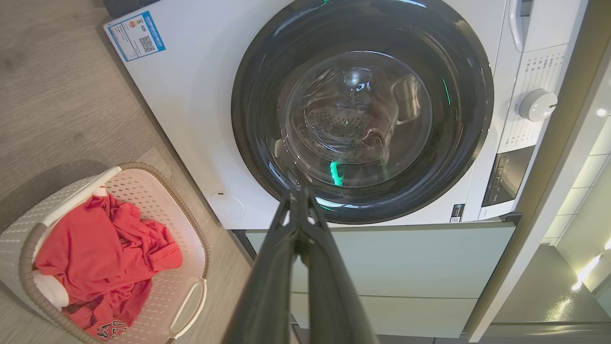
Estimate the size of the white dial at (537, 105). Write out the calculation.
Physical size ≈ 5.8 cm
Opposite edges: (531, 120), (544, 89)
Size in pixels = √((544 - 531)² + (120 - 89)²) = 34 px
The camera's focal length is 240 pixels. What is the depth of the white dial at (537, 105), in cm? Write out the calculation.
Depth = focal length · physical size / size in pixels = 240 · 5.8 / 34 = 40.9 cm
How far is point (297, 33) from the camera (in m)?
0.363
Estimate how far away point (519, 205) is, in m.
0.598
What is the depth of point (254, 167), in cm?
52.4
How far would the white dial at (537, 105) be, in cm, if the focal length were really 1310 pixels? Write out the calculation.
Depth = focal length · physical size / size in pixels = 1310 · 5.8 / 34 = 223.5 cm
